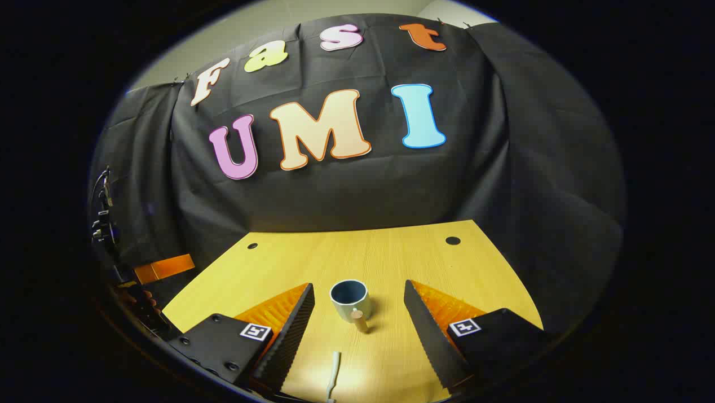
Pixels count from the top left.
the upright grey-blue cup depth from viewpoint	36.7 cm
